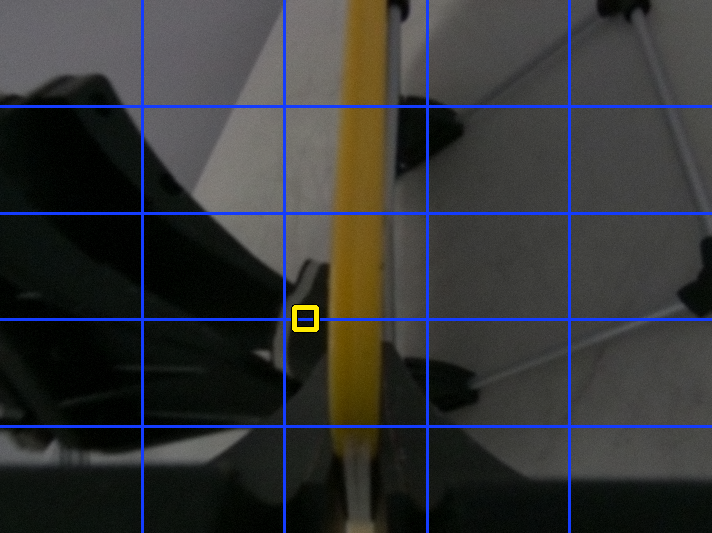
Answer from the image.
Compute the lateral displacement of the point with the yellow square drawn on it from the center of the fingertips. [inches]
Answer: left 0.6 inches
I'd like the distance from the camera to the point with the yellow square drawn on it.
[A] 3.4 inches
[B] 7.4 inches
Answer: B
